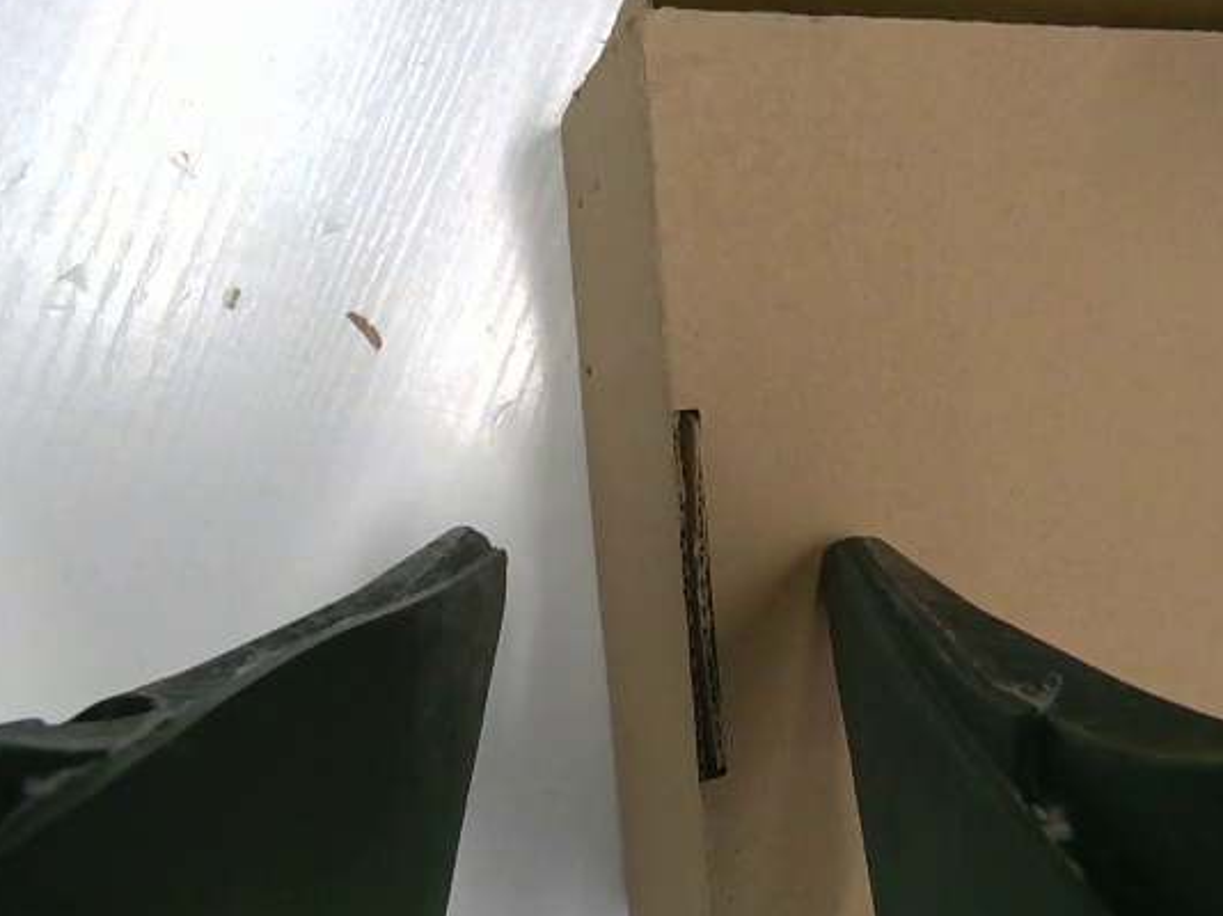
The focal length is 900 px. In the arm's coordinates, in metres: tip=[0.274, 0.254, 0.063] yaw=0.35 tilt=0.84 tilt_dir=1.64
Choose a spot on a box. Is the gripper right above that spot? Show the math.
Box: pixel (997, 250)
Going straight down, the gripper lands at: (659, 552)
Error right in the image ≈ 0.054 m
Error up in the image ≈ 0.052 m
Image right, in the arm's axes = (cos(yaw), sin(yaw)) = (cos(0.35), sin(0.35)) = (0.939, 0.343)
Image up, in the arm's axes = (-sin(yaw), cos(yaw)) = (-0.343, 0.939)
Move = error right * image right + error up * image up = 0.054 * (0.939, 0.343) + 0.052 * (-0.343, 0.939) = (0.033, 0.067) m
New position = tip + move = (0.274, 0.254) + (0.033, 0.067) = (0.307, 0.321) m
Distance to move = sqrt(0.033^2 + 0.067^2) = 0.075 m
Lined up (within 0.02 m)? 0.075 >= 0.02, so no
